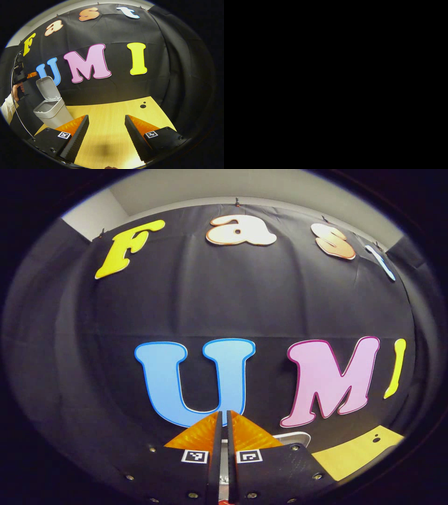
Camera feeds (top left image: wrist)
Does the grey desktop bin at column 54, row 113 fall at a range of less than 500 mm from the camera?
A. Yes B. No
A. Yes
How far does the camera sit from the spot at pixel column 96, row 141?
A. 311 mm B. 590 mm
A. 311 mm
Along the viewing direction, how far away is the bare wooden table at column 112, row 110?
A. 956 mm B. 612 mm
B. 612 mm
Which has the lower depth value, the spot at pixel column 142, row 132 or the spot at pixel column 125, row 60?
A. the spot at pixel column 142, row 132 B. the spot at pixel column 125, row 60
A. the spot at pixel column 142, row 132
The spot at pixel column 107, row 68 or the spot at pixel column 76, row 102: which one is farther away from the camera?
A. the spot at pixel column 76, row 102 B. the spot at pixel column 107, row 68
A. the spot at pixel column 76, row 102
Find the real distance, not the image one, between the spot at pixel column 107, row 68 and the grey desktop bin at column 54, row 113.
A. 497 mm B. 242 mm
A. 497 mm
